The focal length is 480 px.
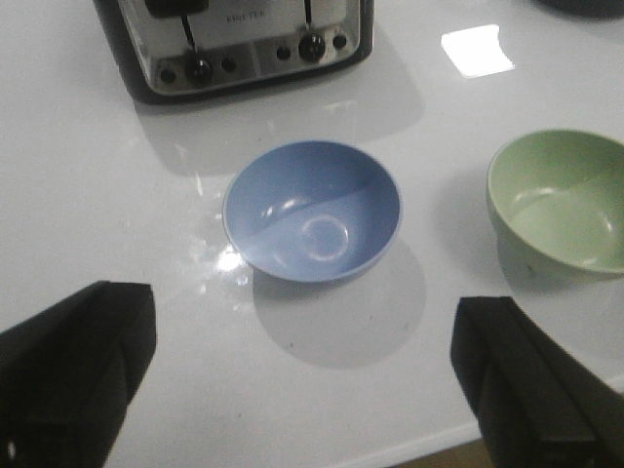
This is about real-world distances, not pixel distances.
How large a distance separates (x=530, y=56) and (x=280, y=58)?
27.8 centimetres

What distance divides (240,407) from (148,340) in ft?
0.828

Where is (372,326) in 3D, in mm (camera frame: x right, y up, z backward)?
(45, -86, -361)

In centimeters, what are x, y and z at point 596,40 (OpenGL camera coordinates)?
(31.9, 19.4, -54.3)

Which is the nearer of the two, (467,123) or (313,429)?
(313,429)

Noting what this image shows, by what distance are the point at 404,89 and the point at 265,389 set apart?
0.337 m

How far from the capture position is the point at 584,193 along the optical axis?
401mm

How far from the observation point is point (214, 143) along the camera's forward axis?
1.577ft

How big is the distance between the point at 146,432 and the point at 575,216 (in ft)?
1.201

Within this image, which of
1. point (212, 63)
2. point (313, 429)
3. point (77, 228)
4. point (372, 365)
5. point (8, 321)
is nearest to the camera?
point (313, 429)

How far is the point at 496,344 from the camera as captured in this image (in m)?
0.090

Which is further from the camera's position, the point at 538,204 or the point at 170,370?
the point at 538,204

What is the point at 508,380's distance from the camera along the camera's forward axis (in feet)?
0.268

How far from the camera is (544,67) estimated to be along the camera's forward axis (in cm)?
51.9

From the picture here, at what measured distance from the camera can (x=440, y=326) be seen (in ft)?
1.172

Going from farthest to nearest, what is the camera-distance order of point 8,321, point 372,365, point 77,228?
point 77,228, point 8,321, point 372,365

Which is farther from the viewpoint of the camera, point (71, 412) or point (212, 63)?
point (212, 63)

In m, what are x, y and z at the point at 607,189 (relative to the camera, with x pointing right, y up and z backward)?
(0.239, 0.018, -0.390)

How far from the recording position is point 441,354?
345mm

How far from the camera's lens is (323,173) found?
411mm

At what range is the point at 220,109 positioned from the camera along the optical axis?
0.511 metres

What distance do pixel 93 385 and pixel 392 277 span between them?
32.4 centimetres

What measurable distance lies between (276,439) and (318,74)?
0.356 m
